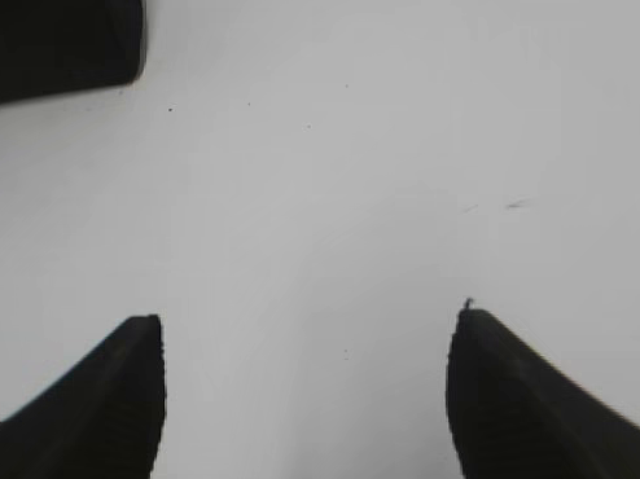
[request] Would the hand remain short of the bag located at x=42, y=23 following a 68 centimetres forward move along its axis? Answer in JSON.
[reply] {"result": false}
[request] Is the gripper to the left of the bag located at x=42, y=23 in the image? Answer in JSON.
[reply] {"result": false}
